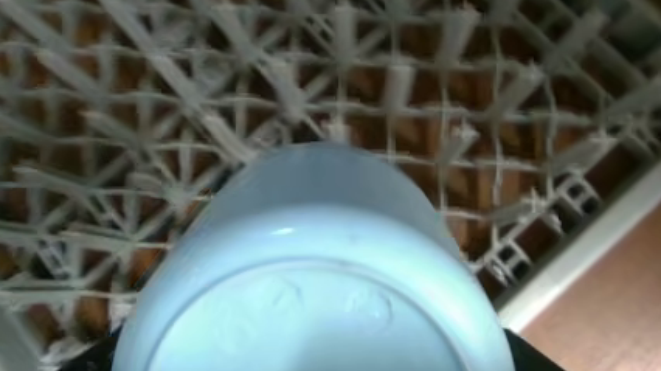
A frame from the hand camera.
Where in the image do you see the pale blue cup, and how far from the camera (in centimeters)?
[318, 301], 7.0 centimetres
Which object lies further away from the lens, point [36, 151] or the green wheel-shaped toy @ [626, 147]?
Not in the image
